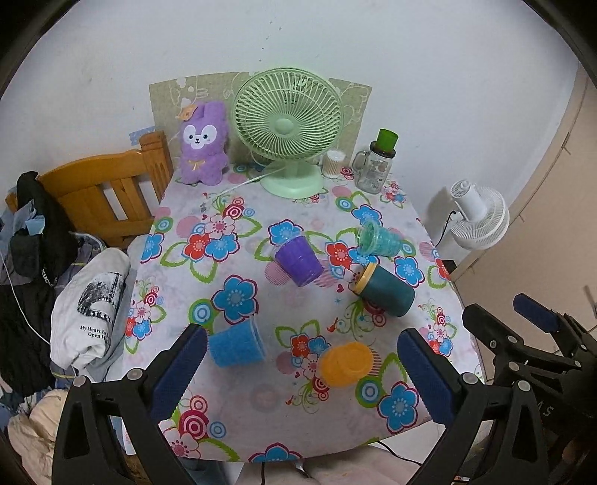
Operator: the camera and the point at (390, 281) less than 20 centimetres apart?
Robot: No.
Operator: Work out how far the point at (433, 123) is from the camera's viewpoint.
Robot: 56.6 centimetres.
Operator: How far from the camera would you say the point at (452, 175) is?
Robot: 75.6 centimetres.
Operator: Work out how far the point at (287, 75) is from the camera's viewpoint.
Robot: 29.6 centimetres.
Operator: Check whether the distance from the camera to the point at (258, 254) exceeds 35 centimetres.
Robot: Yes.
